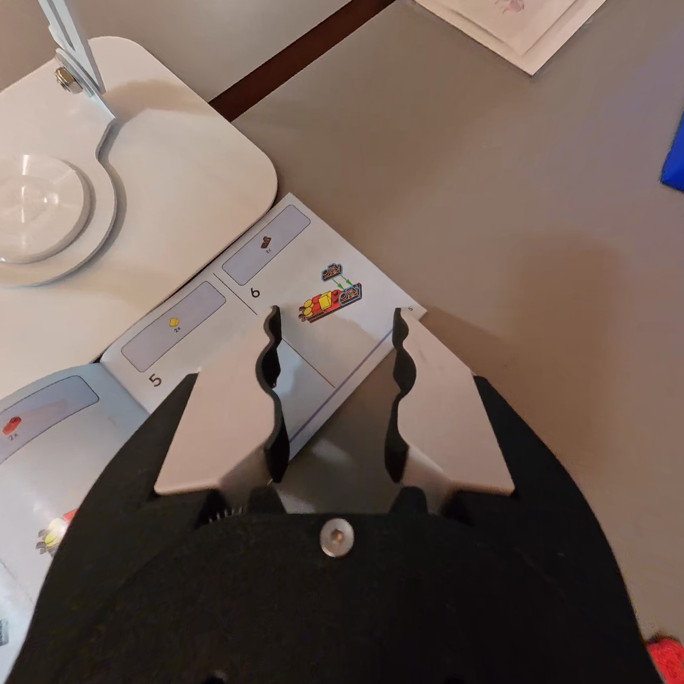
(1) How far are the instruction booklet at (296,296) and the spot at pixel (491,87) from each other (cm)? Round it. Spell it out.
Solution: nineteen centimetres
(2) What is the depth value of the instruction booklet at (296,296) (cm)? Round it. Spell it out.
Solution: fifteen centimetres
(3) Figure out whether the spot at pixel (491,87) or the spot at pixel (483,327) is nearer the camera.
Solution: the spot at pixel (483,327)
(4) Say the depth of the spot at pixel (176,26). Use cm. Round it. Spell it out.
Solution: nineteen centimetres
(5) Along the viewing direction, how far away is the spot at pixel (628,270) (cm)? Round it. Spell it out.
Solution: sixteen centimetres
